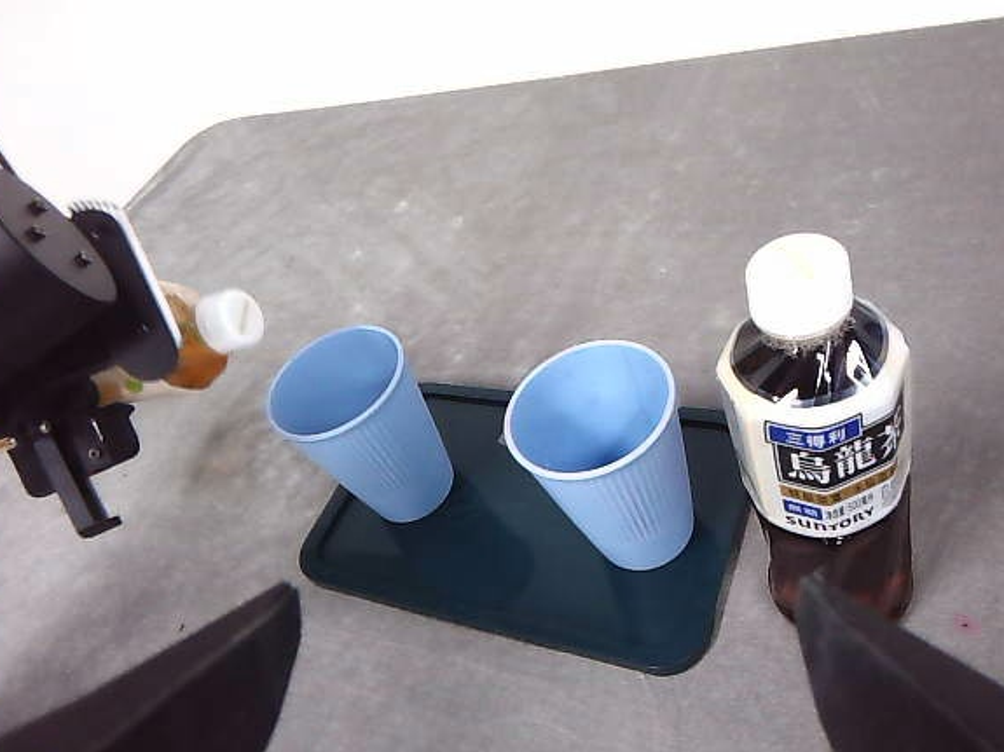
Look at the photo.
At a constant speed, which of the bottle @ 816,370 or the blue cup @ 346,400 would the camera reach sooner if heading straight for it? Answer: the bottle
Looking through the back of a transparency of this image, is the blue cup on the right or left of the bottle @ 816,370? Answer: right
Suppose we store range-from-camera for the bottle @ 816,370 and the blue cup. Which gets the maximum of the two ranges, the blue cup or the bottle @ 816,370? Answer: the blue cup
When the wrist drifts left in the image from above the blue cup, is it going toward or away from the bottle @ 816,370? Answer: away from
